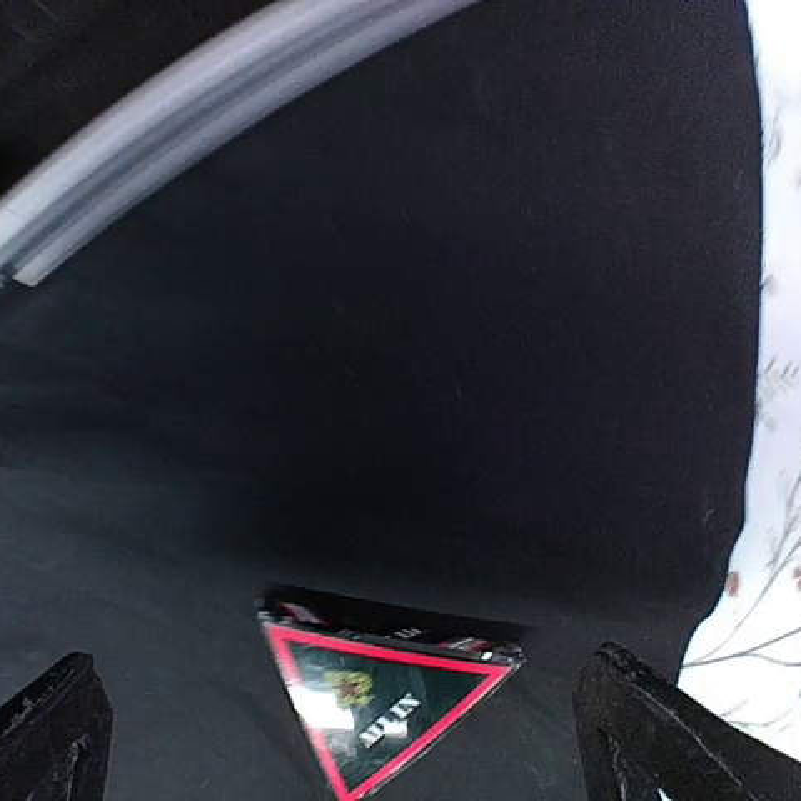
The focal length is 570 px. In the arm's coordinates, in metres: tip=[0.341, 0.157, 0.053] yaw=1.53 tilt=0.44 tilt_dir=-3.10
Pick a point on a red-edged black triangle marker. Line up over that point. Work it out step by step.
Red-edged black triangle marker: at (374, 700)
Spot straight below the gripper: (348, 607)
Offset right in the picture ≈ 0.006 m
Offset up in the picture ≈ -0.023 m
Picture right, in the arm's axes = (cos(yaw), sin(yaw)) = (cos(1.53), sin(1.53)) = (0.041, 0.999)
Picture up, in the arm's axes = (-sin(yaw), cos(yaw)) = (-0.999, 0.041)
Move = offset right · picture right + offset up · picture up = 0.006 · (0.041, 0.999) + (-0.023) · (-0.999, 0.041) = (0.023, 0.005) m
Goal = tip + move = (0.341, 0.157) + (0.023, 0.005) = (0.364, 0.162) m
Distance to move = √(0.023² + 0.005²) = 0.024 m
Lined up to begin with (within 0.02 m)? 0.024 ≥ 0.02, so no
